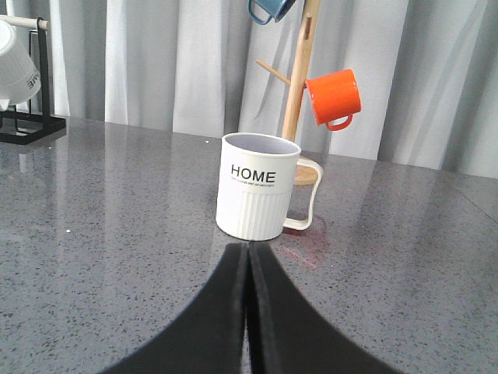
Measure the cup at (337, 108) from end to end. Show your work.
Actual size: about 8.9 cm
Opposite edges: (328, 74), (343, 128)
Apparent size = sqrt((343 - 328)^2 + (128 - 74)^2) = 56 px
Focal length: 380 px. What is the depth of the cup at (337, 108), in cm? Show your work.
Depth = focal length * actual size / apparent size = 380 * 8.9 / 56 = 60.4 cm
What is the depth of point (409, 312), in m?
0.323
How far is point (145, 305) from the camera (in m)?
0.293
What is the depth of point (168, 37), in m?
0.757
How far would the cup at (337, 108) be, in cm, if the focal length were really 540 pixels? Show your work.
Depth = focal length * actual size / apparent size = 540 * 8.9 / 56 = 85.8 cm
